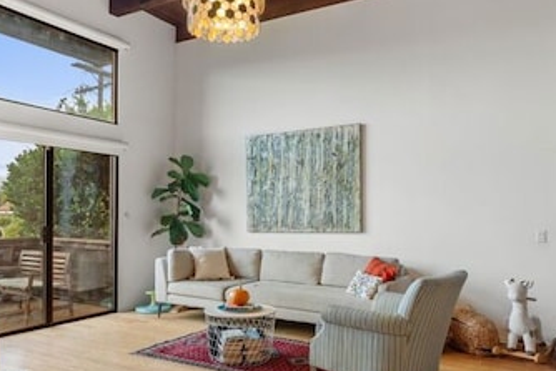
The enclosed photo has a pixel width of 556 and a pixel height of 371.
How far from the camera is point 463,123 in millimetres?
4923

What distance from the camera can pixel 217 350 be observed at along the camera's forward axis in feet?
12.8

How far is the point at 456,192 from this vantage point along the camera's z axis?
16.0ft

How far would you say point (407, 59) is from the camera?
5277 mm

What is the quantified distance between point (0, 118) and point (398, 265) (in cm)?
433

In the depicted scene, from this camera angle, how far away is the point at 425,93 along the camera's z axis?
5.15m

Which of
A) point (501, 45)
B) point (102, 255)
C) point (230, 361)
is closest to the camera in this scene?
point (230, 361)

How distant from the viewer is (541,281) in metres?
4.45

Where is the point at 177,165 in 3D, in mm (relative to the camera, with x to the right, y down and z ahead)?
(-1438, -265, 6657)

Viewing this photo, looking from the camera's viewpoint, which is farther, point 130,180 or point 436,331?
point 130,180

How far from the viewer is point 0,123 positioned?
4679mm

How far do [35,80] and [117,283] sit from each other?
2579 mm

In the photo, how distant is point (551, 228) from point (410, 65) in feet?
7.29

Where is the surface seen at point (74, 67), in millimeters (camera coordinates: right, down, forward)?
(-2426, -1384, 5620)

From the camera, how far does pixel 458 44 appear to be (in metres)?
5.03

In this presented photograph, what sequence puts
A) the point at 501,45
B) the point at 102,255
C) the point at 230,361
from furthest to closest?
the point at 102,255
the point at 501,45
the point at 230,361

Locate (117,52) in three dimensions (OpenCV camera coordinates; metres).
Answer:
(-2.08, -1.69, 6.12)

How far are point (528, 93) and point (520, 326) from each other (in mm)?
2240

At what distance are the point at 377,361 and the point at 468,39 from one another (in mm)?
3596

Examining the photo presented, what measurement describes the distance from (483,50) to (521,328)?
9.07 ft

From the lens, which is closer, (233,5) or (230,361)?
(233,5)

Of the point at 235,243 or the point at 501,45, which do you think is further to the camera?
the point at 235,243

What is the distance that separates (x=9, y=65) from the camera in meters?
4.91
